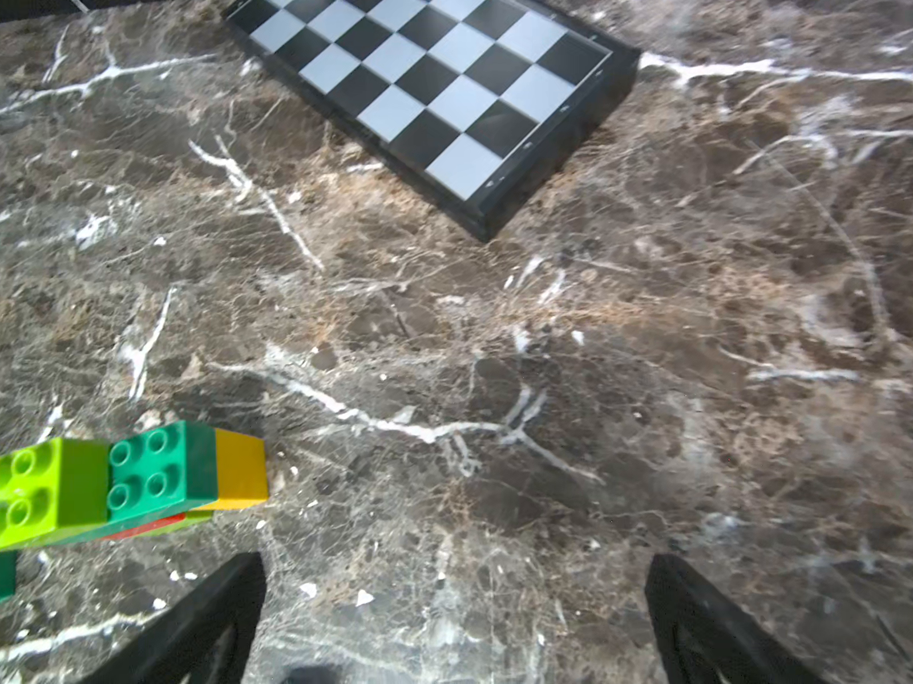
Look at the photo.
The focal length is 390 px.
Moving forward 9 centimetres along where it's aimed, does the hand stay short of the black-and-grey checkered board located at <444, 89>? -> Yes.
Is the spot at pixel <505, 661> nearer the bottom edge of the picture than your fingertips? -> Yes.
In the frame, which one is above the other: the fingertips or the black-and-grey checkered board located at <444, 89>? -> The black-and-grey checkered board located at <444, 89>.
